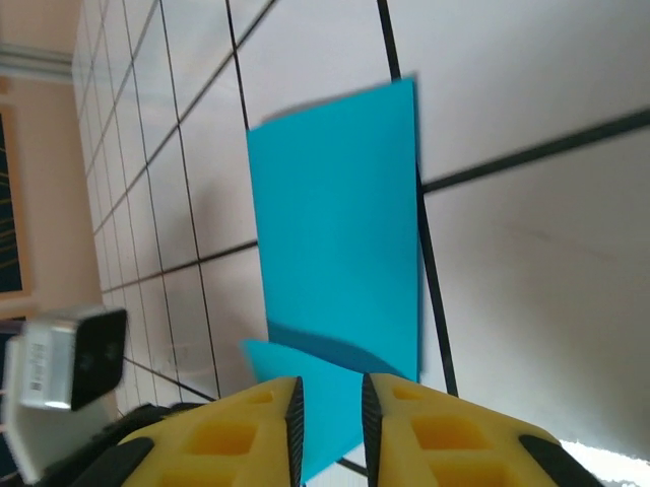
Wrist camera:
To line the gripper up with the paper near [340, 224], it needs to move 0.004 metres right.
In the wrist camera image, pointing straight at the paper near [340, 224] requires the gripper to move up.
The gripper's remaining advance to be level with the paper near [340, 224] is 0.073 metres.
